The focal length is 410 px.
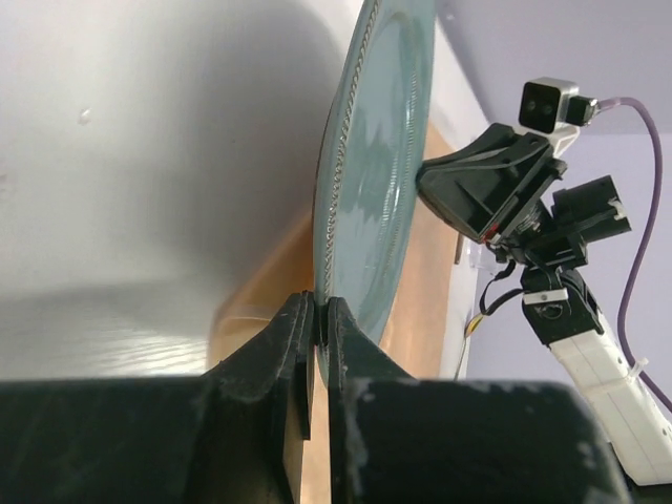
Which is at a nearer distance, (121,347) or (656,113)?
(121,347)

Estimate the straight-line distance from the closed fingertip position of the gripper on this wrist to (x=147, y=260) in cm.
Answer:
8.0

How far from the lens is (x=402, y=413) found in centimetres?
3.1

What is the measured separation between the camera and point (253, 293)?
234mm

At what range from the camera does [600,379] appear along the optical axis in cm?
41.2

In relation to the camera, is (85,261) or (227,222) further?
(227,222)

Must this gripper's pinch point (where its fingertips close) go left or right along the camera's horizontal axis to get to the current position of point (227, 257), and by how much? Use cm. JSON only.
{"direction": "left", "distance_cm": 5.3}

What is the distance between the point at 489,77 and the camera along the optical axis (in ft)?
2.174

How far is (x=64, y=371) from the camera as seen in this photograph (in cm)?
14.5

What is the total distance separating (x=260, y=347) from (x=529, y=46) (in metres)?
0.631

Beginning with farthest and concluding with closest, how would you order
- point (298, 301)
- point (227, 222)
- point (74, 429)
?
point (227, 222) → point (298, 301) → point (74, 429)

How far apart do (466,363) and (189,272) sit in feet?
2.551

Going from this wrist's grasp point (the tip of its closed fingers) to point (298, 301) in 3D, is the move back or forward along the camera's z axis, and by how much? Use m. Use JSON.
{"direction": "back", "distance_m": 0.023}

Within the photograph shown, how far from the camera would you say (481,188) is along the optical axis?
337 millimetres

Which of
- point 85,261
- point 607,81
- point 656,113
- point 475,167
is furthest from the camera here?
point 656,113

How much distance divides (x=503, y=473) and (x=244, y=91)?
21.7 centimetres

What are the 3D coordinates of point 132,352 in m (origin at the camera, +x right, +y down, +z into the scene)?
(-0.086, 0.040, 0.169)

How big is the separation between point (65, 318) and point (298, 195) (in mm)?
151

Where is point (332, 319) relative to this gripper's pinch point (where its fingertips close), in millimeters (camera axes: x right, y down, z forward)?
(3, 1, -37)

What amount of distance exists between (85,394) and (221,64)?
0.649 ft

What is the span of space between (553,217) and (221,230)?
0.324 meters

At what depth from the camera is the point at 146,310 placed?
0.173 meters

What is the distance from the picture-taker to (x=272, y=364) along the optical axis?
0.082m

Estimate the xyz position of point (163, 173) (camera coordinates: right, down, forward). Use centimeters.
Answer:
(-7.5, -3.5, 17.4)

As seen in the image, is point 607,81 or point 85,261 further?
point 607,81

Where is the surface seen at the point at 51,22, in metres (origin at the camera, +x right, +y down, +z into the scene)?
(-0.094, -0.076, 0.132)

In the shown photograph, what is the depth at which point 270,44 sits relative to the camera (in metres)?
0.226
